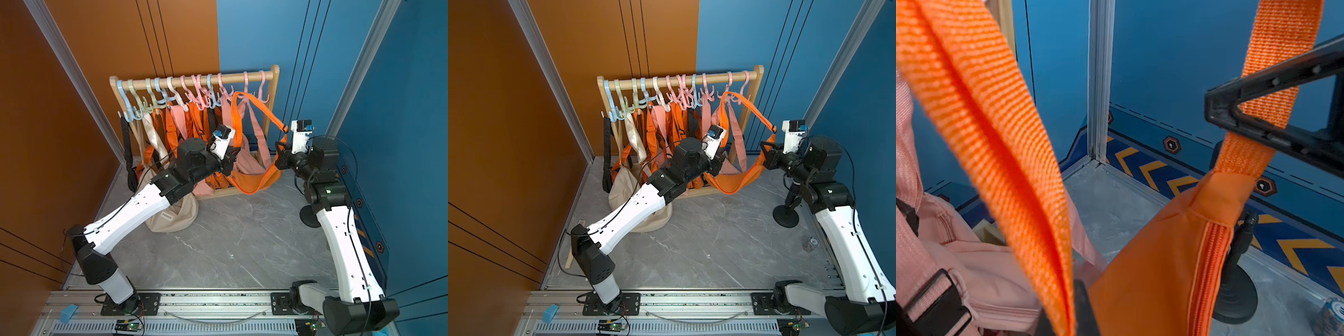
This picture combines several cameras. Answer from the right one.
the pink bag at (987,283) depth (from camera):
0.344 meters
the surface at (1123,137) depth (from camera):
0.800 meters
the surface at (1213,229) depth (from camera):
0.183 meters
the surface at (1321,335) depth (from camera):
0.537 meters
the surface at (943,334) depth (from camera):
0.242 meters
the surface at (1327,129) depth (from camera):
0.168 meters
